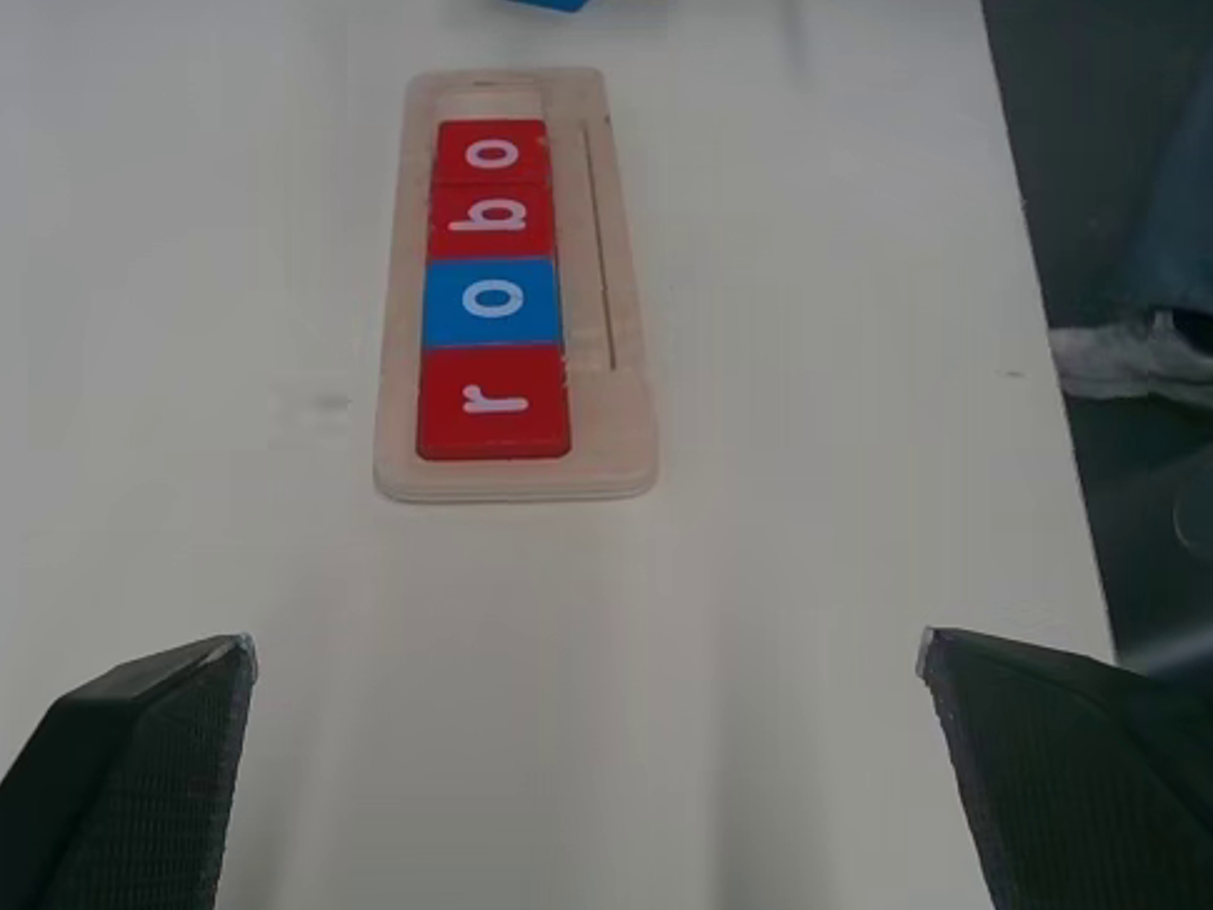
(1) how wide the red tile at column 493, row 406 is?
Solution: 32 mm
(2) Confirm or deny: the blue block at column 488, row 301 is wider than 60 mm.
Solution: no
